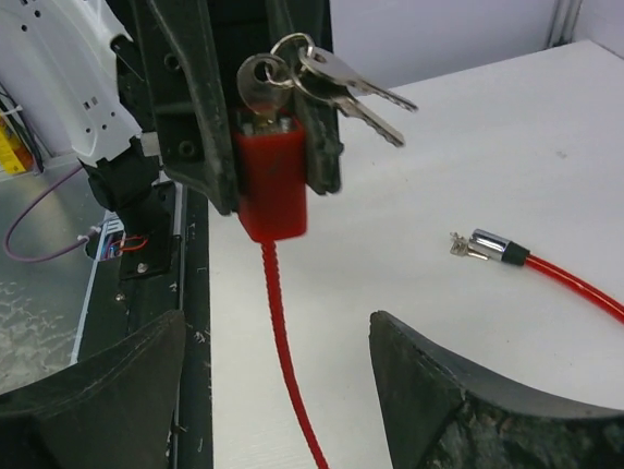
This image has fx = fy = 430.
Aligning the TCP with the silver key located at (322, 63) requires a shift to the right.
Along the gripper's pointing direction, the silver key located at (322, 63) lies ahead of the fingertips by 0.024 metres.
